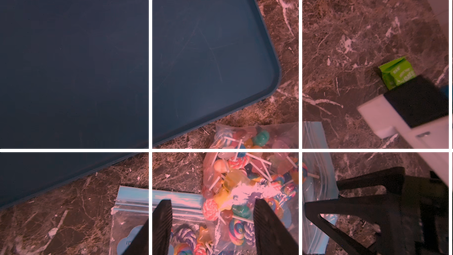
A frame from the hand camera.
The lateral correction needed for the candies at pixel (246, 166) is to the right.
